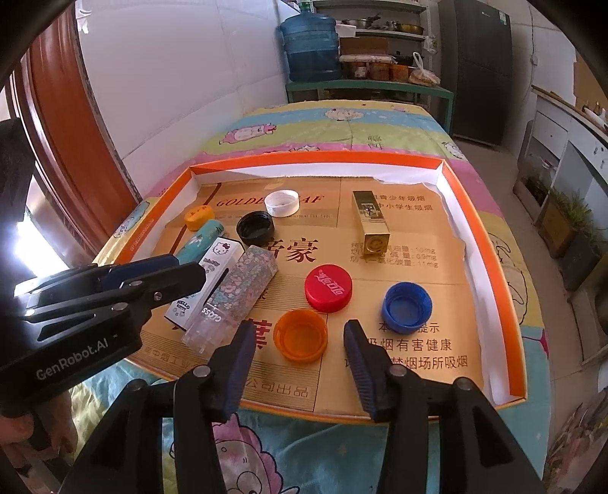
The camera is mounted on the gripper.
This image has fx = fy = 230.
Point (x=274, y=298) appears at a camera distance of 15.4 cm.
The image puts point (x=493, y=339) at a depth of 10.2 cm.
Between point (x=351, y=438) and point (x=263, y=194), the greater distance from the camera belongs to point (x=263, y=194).
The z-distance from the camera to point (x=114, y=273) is 11.2 cm.
